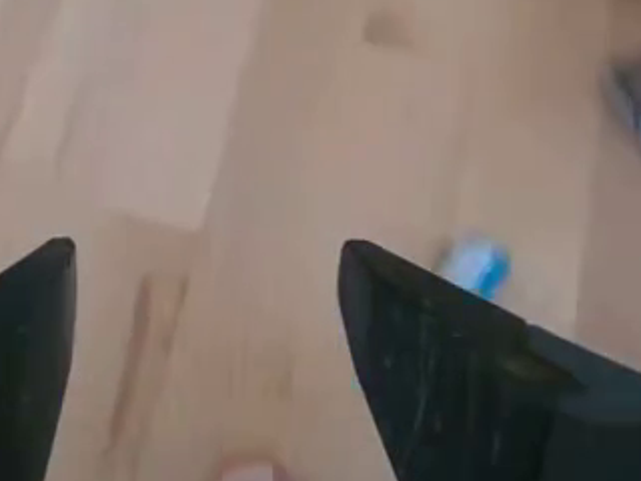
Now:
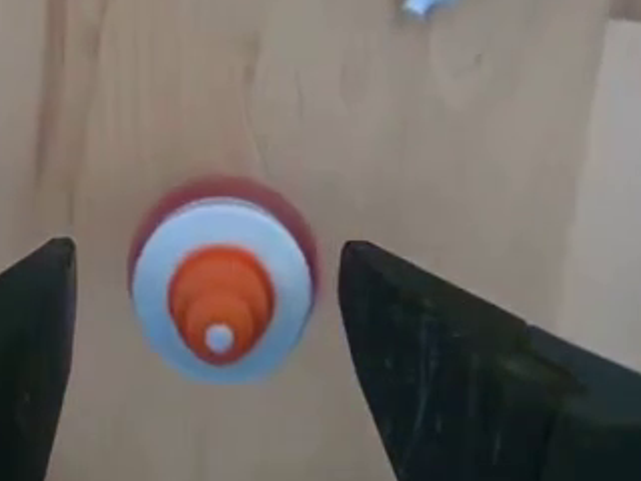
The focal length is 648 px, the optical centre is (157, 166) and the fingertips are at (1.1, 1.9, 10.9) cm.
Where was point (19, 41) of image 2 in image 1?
[110, 332]
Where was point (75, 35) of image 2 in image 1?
[154, 334]
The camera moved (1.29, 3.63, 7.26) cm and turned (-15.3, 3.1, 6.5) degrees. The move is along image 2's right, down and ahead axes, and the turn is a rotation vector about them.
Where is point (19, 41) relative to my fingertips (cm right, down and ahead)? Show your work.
Match in image 1: (110, 332)
Lens distortion: small
With the camera's turn undone = (110, 332) rotated by (15.3, -3.1, -6.5) degrees = (85, 162)
Parallax in y = 162 - 41 = 121 px
Pixels from centre = 162 - 166 = -4 px
Depth = (focal length × move down - pixels from centre × move ahead) / parallax = (648 × 3.63 - (-4) × 7.26) / 121 = (2352.24 - (-29.04)) / 121 = 2381.28 / 121 = 19.7 cm
Right of the camera = (x - centre x) × depth / focal length = (19 - 157) × 19.7 / 648 = -4.2 cm
Down from the camera = (y - centre y) × depth / focal length = (41 - 166) × 19.7 / 648 = -3.8 cm
From the fingertips = (right, down, depth) - fingertips = (-4.2, -3.8, 19.7) - (1.1, 1.9, 10.9) = (-5.3, -5.7, 8.8) cm
If I closed now, would that point be between the fingertips? no
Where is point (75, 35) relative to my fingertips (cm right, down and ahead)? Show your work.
Match in image 1: (154, 334)
Lens distortion: small
With the camera's turn undone = (154, 334) rotated by (15.3, -3.1, -6.5) degrees = (128, 159)
Parallax in y = 159 - 35 = 124 px
Pixels from centre = 159 - 166 = -7 px
Depth = (focal length × move down - pixels from centre × move ahead) / parallax = (648 × 3.63 - (-7) × 7.26) / 124 = (2352.24 - (-50.82)) / 124 = 2403.06 / 124 = 19.4 cm
Right of the camera = (x - centre x) × depth / focal length = (75 - 157) × 19.4 / 648 = -2.5 cm
Down from the camera = (y - centre y) × depth / focal length = (35 - 166) × 19.4 / 648 = -3.9 cm
From the fingertips = (right, down, depth) - fingertips = (-2.5, -3.9, 19.4) - (1.1, 1.9, 10.9) = (-3.6, -5.8, 8.5) cm
If I closed now, would that point be between the fingertips? no
